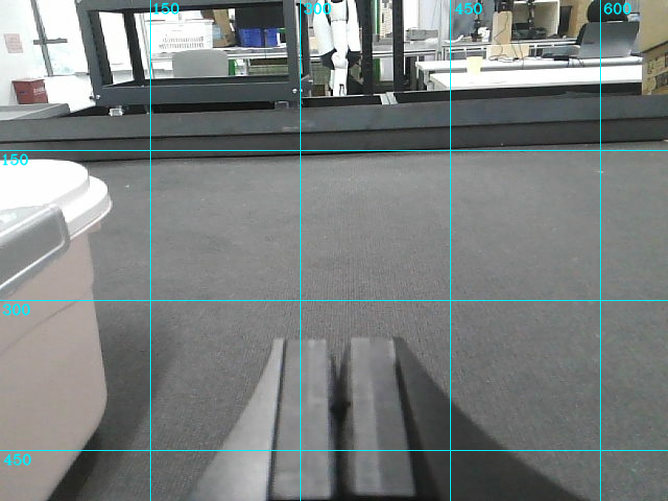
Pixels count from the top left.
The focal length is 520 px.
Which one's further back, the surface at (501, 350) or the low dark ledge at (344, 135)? The low dark ledge at (344, 135).
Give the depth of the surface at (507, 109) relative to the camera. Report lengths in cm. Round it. 89 cm.
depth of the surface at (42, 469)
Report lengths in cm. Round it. 24 cm.
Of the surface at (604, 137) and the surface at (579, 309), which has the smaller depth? The surface at (579, 309).
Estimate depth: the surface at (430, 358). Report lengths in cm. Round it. 36 cm.
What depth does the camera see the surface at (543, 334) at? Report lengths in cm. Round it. 38 cm.
